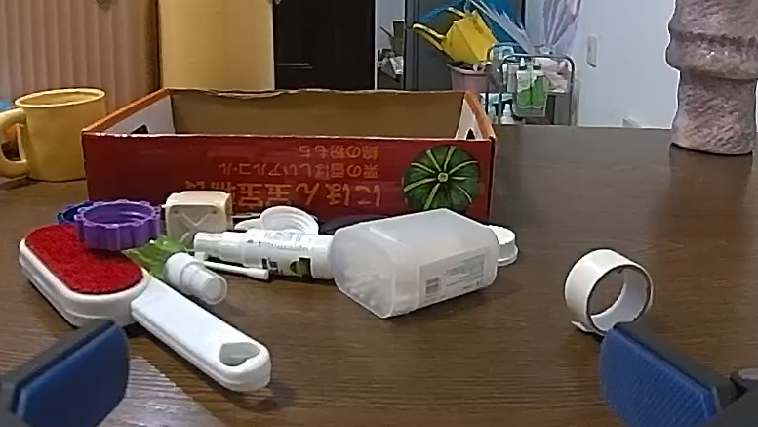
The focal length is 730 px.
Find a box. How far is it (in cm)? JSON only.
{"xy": [335, 153], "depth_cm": 54.7}
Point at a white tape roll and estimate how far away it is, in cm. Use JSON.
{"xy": [600, 273], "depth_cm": 37.4}
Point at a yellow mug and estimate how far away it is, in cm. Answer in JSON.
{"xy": [48, 118], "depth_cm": 65.7}
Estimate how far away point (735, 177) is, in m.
0.700
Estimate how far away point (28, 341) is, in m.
0.367
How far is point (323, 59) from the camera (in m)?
5.160
